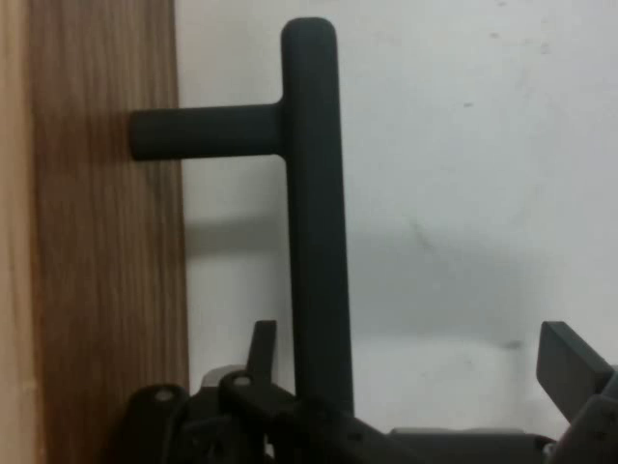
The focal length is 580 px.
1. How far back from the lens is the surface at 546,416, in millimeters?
220 millimeters
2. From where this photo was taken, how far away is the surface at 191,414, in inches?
4.9 inches
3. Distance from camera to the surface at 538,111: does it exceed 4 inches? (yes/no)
yes
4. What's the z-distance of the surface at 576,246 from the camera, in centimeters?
22.3 centimeters
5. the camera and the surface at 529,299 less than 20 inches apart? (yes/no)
yes
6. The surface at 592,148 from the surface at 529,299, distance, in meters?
0.063 meters
